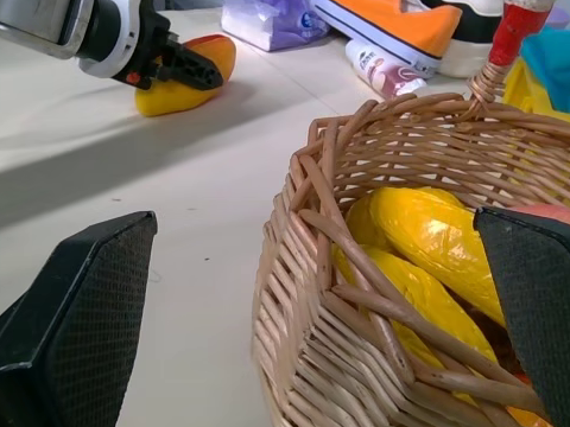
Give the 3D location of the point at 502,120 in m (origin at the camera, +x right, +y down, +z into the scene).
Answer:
(0.117, -0.050, 0.253)

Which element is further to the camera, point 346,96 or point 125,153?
point 346,96

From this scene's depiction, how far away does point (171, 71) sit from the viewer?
385 millimetres

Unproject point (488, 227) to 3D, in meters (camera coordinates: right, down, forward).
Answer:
(0.042, 0.003, 0.098)

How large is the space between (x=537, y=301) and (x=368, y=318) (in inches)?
2.40

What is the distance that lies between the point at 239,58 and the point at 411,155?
13.79 inches

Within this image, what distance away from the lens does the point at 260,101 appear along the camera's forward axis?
469 mm

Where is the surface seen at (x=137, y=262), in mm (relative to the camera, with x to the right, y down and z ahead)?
(-29, 9, 89)

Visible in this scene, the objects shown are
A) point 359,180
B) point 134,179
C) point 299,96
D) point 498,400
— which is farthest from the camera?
point 299,96

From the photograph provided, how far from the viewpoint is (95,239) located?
7.6 cm

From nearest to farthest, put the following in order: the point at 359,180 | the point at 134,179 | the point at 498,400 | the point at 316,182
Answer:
1. the point at 498,400
2. the point at 316,182
3. the point at 359,180
4. the point at 134,179

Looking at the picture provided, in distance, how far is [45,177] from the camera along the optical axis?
32.7 centimetres

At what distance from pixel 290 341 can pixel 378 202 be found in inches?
3.50

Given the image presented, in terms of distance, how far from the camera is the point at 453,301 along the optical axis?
7.78 inches

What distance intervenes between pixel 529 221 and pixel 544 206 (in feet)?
0.628

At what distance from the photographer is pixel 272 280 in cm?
18.4

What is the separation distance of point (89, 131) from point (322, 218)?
295mm

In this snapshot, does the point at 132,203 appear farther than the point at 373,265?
Yes

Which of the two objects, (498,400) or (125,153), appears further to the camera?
(125,153)

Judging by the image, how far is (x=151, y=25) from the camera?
352 mm

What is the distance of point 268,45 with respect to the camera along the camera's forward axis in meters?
0.570

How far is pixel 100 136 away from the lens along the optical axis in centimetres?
37.8
